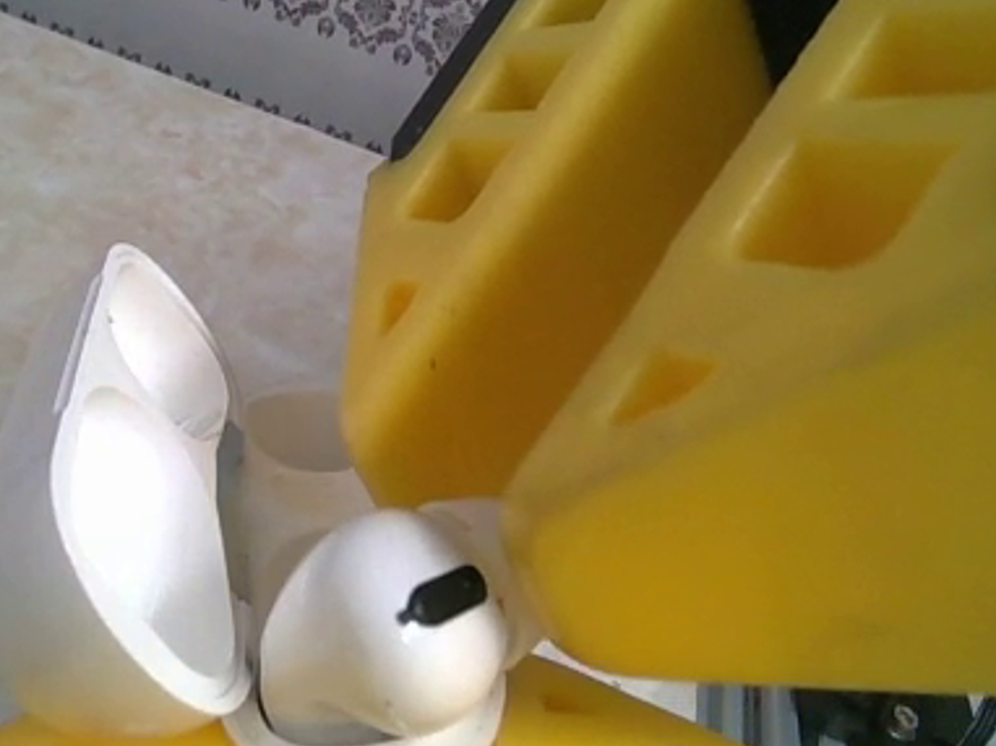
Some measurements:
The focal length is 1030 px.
As a diptych made by cutting this image in two, which panel shows the lid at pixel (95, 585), right or left?
left
Which way, left or right, would the lid travel in the picture if someone kicked it straight at the white earbud at pixel (384, 640)?
right
